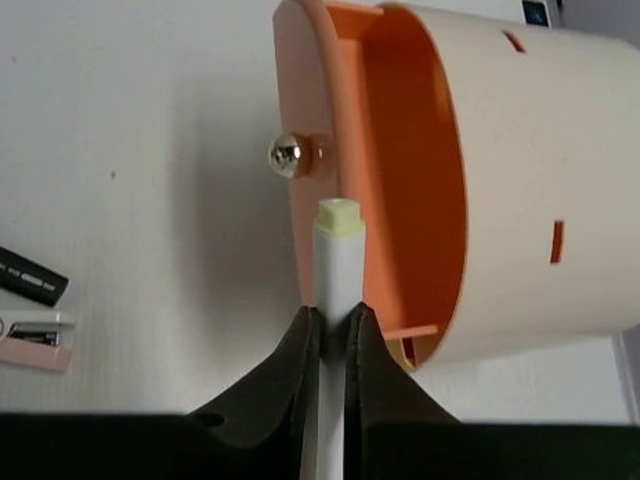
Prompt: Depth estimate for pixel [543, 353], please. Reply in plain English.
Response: The depth of pixel [543, 353] is 52.8 centimetres.

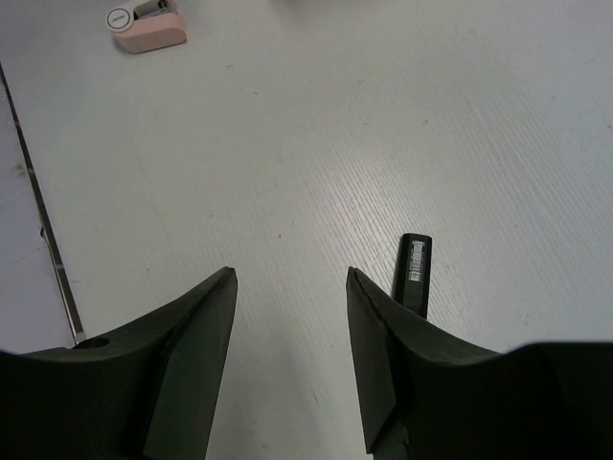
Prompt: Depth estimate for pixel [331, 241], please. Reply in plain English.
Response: The depth of pixel [331, 241] is 31.6 centimetres.

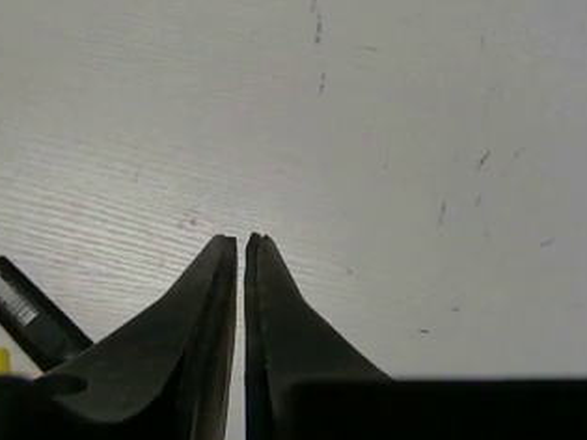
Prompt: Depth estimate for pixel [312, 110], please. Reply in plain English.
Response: The depth of pixel [312, 110] is 43.2 centimetres.

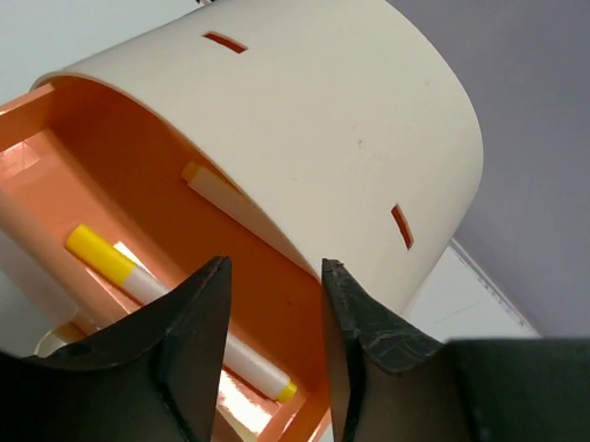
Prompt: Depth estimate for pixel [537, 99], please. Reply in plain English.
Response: The depth of pixel [537, 99] is 43.2 centimetres.

